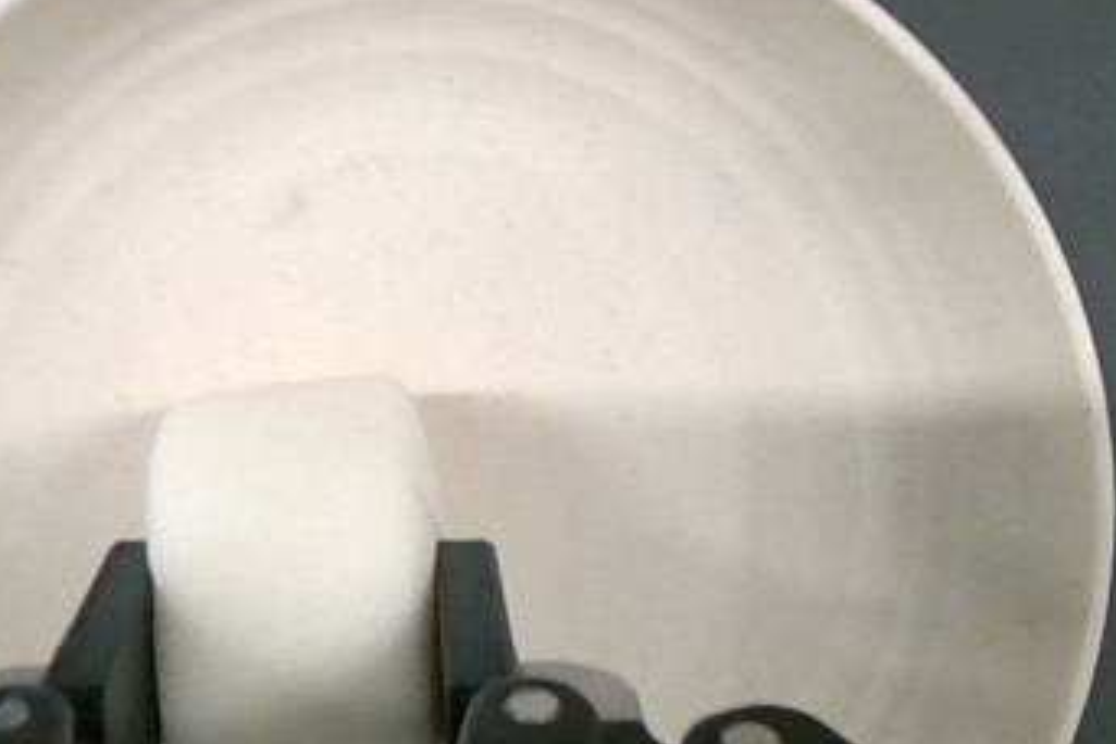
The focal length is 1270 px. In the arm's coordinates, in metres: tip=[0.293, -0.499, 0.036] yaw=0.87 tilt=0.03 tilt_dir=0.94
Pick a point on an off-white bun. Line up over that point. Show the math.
Off-white bun: pixel (288, 618)
Spot straight below the gripper: (306, 668)
Error right in the picture: about 0.000 m
Error up in the picture: about 0.016 m
Picture right, in the arm's axes = (cos(yaw), sin(yaw)) = (cos(0.87), sin(0.87)) = (0.645, 0.764)
Picture up, in the arm's axes = (-sin(yaw), cos(yaw)) = (-0.764, 0.645)
Move = error right * picture right + error up * picture up = 0.000 * (0.645, 0.764) + 0.016 * (-0.764, 0.645) = (-0.012, 0.010) m
Target = tip + move = (0.293, -0.499) + (-0.012, 0.010) = (0.281, -0.489) m
Length of the move = sqrt((-0.012)^2 + 0.010^2) = 0.016 m
Lined up to begin with (within 0.02 m)? 0.016 < 0.02, so yes
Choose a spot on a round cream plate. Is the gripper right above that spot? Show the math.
Round cream plate: pixel (409, 181)
Spot straight below the gripper: (306, 668)
Error right in the picture: about 0.017 m
Error up in the picture: about 0.061 m
Picture right, in the arm's axes = (cos(yaw), sin(yaw)) = (cos(0.87), sin(0.87)) = (0.645, 0.764)
Picture up, in the arm's axes = (-sin(yaw), cos(yaw)) = (-0.764, 0.645)
Move = error right * picture right + error up * picture up = 0.017 * (0.645, 0.764) + 0.061 * (-0.764, 0.645) = (-0.036, 0.052) m
Target = tip + move = (0.293, -0.499) + (-0.036, 0.052) = (0.257, -0.447) m
Length of the move = sqrt((-0.036)^2 + 0.052^2) = 0.063 m
Lined up (within 0.02 m)? 0.063 >= 0.02, so no
